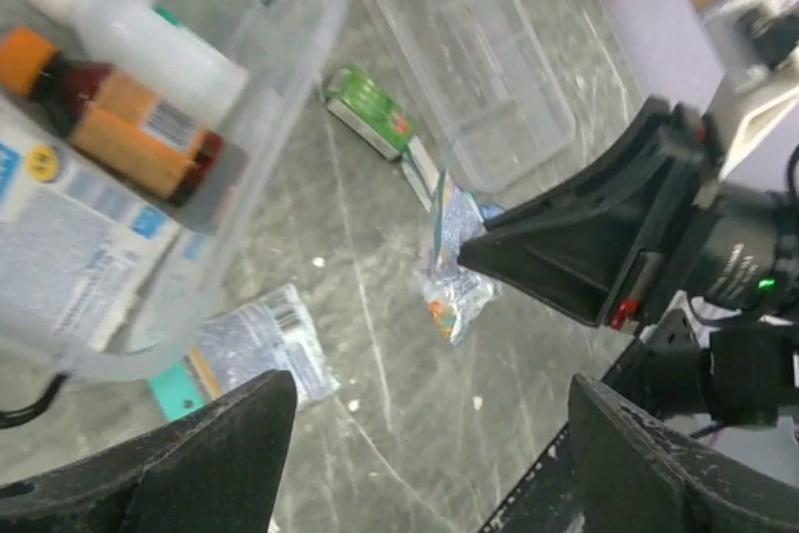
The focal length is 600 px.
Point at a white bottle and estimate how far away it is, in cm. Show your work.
Pixel: (119, 25)
Opposite edges: (117, 65), (153, 5)
Span in the image = √((153 − 117)² + (65 − 5)²) = 70 px
Real span ≈ 3.5 cm
Distance from the camera = focal length × real span ÷ span in the image = 600 × 3.5 ÷ 70 = 30.0 cm
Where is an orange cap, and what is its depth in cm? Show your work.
Pixel: (22, 54)
Opposite edges: (3, 87), (36, 33)
Span in the image = √((36 − 3)² + (87 − 33)²) = 63 px
Real span ≈ 2.9 cm
Distance from the camera = focal length × real span ÷ span in the image = 600 × 2.9 ÷ 63 = 27.6 cm
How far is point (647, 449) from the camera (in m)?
0.095
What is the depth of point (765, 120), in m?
0.238
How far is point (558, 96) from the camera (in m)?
0.552
